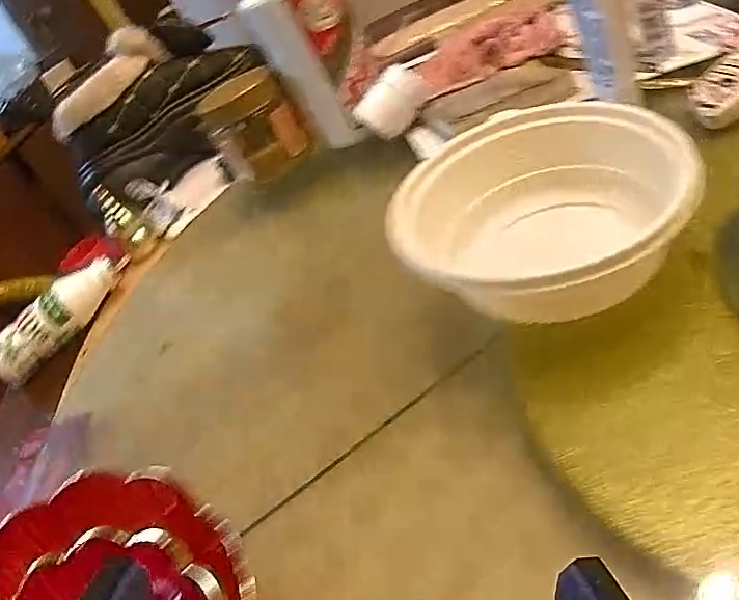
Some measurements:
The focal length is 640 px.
### How far is the spot at (633, 541) from where the picture was taken?
1. 39.9 cm
2. 9.9 cm
3. 5.0 cm
4. 19.9 cm
4

### Where along the depth axis is the spot at (238, 158), counting from the camera?
1. 11.1 cm
2. 50.0 cm
3. 5.2 cm
4. 23.5 cm
2

### In the actual world, the spot at (101, 521) is how far from the spot at (238, 158)?
1. 32.8 cm
2. 17.9 cm
1

### Estimate the camera's range to the spot at (101, 521).
1. 52.1 cm
2. 24.7 cm
3. 11.7 cm
2

### Find the distance between the spot at (19, 378) and the camera.
1. 36.5 cm
2. 51.7 cm
2

